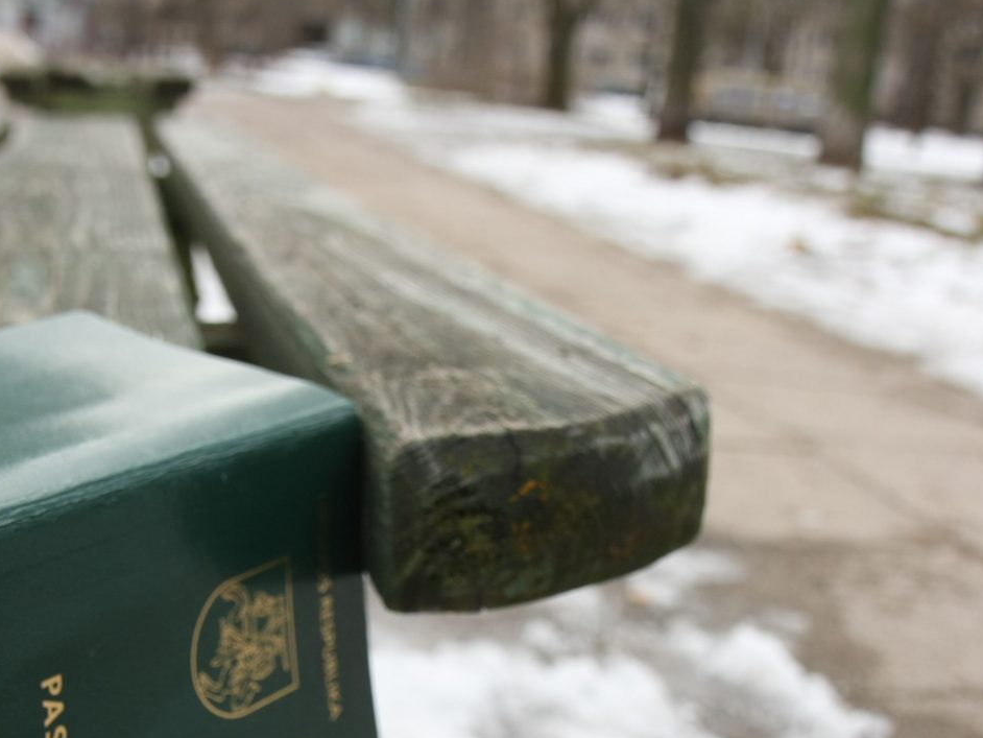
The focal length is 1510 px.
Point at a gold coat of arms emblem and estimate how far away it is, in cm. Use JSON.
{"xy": [245, 643], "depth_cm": 36.9}
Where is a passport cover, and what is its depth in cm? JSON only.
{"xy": [109, 587], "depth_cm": 32.6}
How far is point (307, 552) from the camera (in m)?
0.38
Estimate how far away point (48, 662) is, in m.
0.32
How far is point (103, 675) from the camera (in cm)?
33.0
